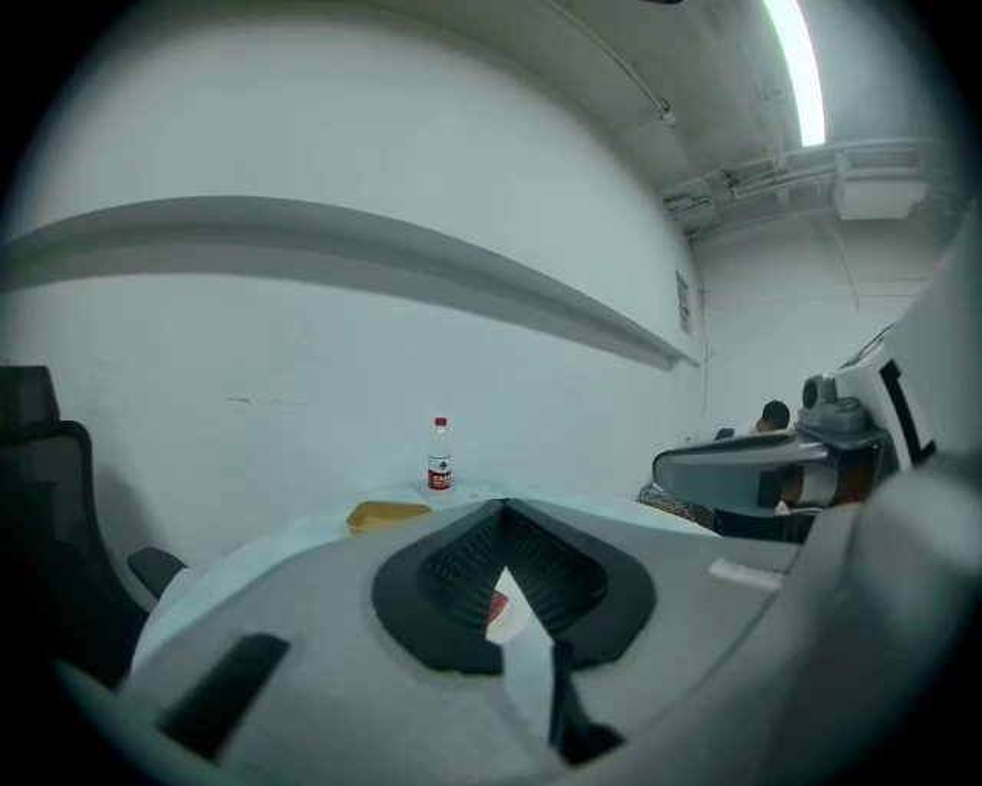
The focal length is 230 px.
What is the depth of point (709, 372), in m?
2.267
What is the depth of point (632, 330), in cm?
133.0
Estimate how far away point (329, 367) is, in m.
0.595
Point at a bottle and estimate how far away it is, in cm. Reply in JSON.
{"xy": [438, 473], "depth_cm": 59.4}
